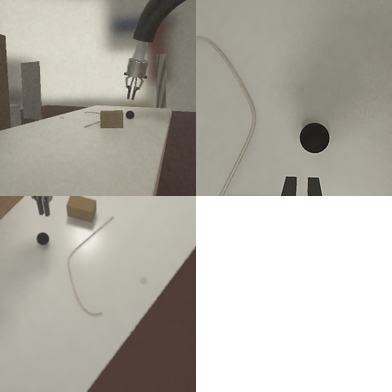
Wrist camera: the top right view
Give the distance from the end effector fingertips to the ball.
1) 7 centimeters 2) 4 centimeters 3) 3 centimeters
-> 1
